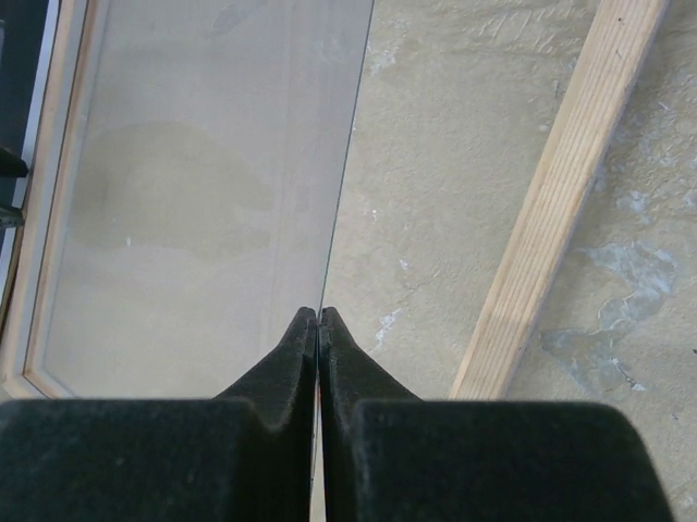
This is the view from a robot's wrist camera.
Are the camera and point <650, 334> separated by more than 7 cm? (yes/no) Yes.
Estimate depth: point <332, 194>. Round it. Roughly 23 cm from the viewpoint.
Give me the depth of point <153, 69>. Round it. It's about 29 cm away.
which one closer to camera, point <651, 150> or point <342, 39>? Point <651, 150> is closer to the camera.
What's the camera depth reading for point <561, 87>? Round it. Somewhere near 18 cm.
Checking: how far is point <332, 194> from point <342, 39>? Round it. approx 7 cm
